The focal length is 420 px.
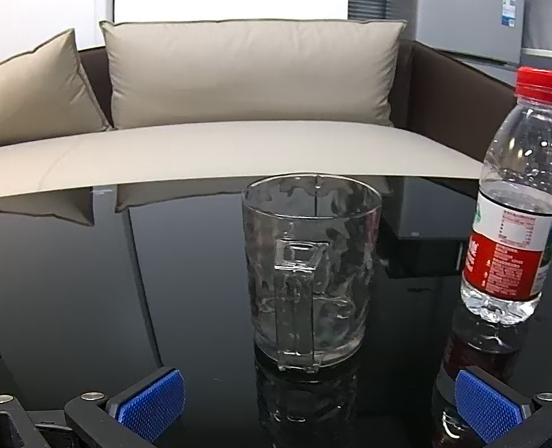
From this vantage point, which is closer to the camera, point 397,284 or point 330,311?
point 330,311

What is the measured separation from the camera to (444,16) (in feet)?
4.624

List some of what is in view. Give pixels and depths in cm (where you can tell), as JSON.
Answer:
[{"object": "empty glass mug", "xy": [311, 272]}, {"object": "beige sofa", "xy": [230, 144], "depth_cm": 99.9}]

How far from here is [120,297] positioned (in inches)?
13.46

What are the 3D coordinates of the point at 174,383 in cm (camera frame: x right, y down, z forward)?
(-3.5, 5.1, 12.9)

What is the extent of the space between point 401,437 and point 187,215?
0.372 metres

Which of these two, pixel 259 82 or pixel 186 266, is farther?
pixel 259 82

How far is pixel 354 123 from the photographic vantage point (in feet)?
4.177

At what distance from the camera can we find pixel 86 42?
4.886 feet

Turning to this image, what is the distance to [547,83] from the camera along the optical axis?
222mm

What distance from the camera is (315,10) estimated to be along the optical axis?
152.3cm

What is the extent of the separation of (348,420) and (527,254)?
0.165 m

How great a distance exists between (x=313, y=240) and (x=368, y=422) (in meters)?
0.109

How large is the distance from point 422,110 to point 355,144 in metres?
0.500

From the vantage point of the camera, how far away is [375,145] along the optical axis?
1024 mm

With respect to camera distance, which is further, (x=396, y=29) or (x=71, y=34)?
(x=396, y=29)

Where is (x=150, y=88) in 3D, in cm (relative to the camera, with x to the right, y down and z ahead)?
(-41.3, -44.5, 128.3)

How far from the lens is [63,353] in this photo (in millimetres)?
273
